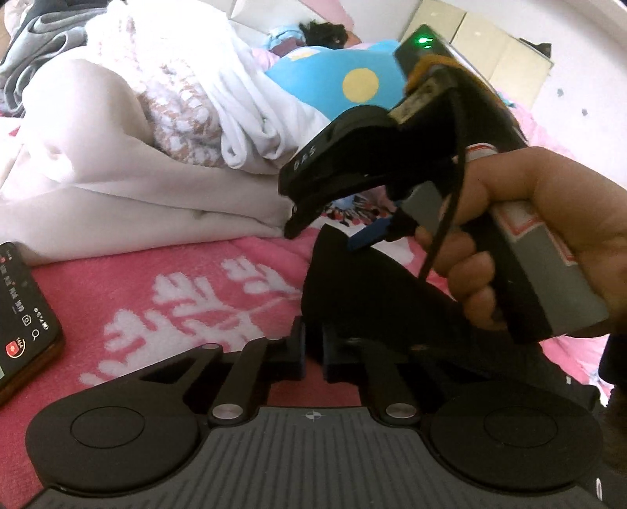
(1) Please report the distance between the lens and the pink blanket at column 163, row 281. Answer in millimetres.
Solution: 141 millimetres
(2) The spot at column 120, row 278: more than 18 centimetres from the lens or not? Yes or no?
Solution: No
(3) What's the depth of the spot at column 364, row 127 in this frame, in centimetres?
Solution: 13.4 centimetres
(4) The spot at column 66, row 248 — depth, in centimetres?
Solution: 11.4 centimetres
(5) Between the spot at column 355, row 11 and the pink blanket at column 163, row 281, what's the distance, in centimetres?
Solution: 159.3 centimetres
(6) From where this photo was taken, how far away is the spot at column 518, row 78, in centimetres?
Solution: 126.1 centimetres
